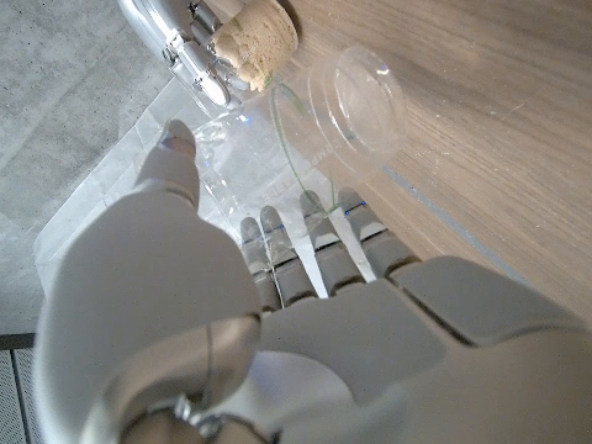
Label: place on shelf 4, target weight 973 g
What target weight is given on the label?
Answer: 973 g
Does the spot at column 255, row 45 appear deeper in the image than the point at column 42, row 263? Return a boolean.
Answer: false
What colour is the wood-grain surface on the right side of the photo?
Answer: The wood-grain surface is brown.
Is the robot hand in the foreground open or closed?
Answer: The robot hand is open, with its thumb held apart from its fingers.
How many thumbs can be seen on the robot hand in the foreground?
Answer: One thumb
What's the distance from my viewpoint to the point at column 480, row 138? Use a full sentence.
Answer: The camera is separated from the point at column 480, row 138 by 0.220 meters.
